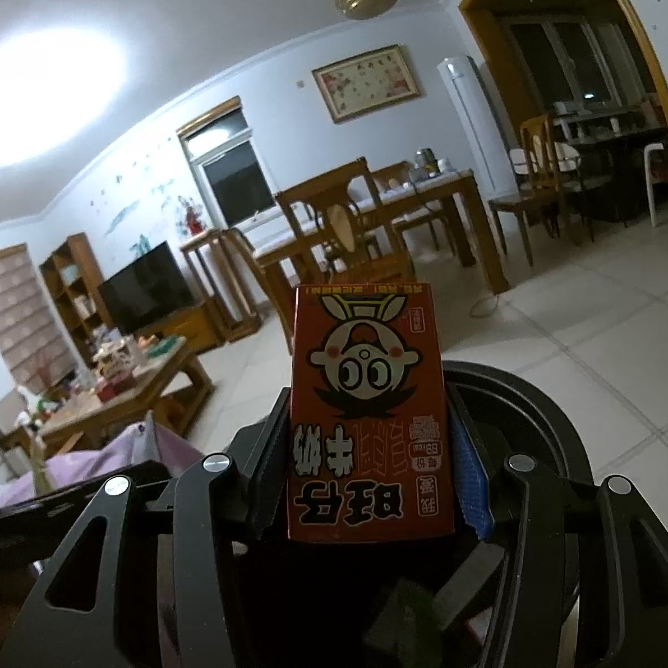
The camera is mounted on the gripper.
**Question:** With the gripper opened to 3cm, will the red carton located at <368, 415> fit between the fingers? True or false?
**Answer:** false

